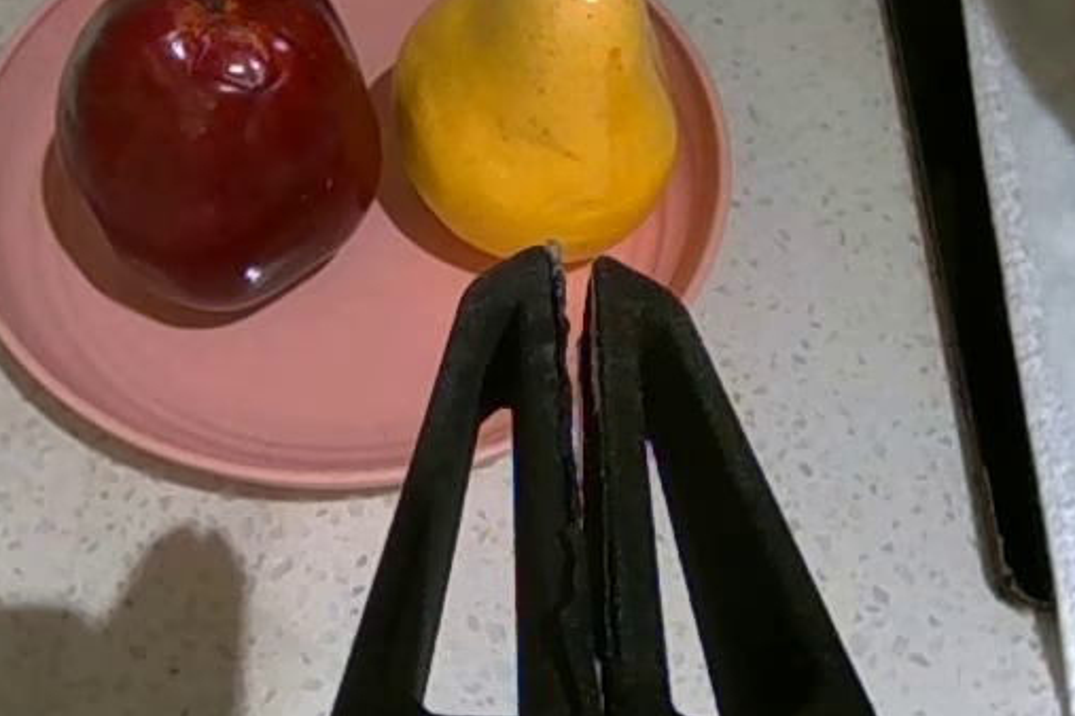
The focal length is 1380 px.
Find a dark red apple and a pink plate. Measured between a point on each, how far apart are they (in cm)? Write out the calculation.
Dark red apple: at (215, 96), depth ~ 27.8 cm
Pink plate: at (272, 397), depth ~ 32.2 cm
Difference in the image plane ~ 6.2 cm
Depth difference = 32.2 - 27.8 = 4.4 cm
Total distance = sqrt(difference in the image plane**2 + depth difference**2) = sqrt(6.2**2 + 4.4**2) = 7.6 cm
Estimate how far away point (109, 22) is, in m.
0.281
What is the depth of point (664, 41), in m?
0.381
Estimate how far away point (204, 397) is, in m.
0.322
